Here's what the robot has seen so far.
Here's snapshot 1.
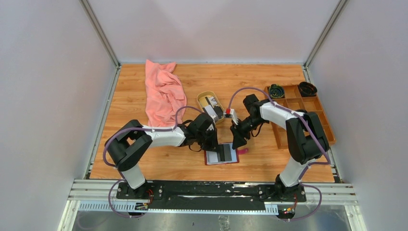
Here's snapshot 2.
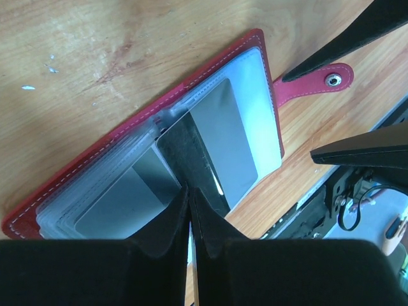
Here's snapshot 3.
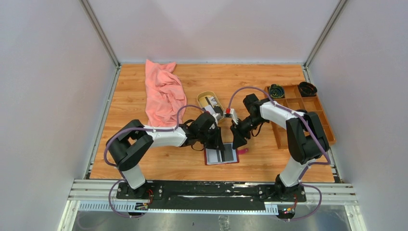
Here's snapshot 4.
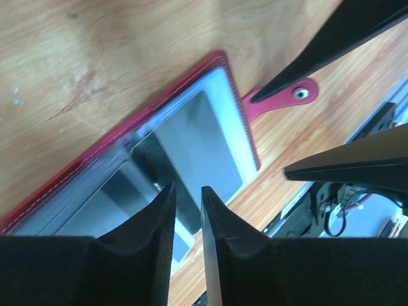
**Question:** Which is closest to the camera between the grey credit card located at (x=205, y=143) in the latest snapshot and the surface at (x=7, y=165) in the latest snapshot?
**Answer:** surface at (x=7, y=165) in the latest snapshot

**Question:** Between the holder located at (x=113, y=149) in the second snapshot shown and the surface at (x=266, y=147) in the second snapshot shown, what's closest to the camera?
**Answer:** holder located at (x=113, y=149) in the second snapshot shown

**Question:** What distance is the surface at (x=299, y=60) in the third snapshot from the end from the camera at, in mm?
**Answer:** 195

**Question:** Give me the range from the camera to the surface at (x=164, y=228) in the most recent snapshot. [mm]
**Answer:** 94

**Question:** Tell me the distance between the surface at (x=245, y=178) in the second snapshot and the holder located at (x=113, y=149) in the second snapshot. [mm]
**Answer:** 97

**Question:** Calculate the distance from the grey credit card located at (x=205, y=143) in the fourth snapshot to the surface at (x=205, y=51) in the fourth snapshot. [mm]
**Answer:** 53

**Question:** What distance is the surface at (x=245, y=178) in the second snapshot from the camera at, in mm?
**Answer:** 189

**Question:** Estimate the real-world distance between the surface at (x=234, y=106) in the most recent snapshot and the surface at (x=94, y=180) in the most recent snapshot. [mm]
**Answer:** 95

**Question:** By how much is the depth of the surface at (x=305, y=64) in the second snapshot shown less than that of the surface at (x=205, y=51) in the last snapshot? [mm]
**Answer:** 31

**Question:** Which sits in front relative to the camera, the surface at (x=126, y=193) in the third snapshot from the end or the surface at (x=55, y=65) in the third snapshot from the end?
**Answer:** surface at (x=55, y=65) in the third snapshot from the end

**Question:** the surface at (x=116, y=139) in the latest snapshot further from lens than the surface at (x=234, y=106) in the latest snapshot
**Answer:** no

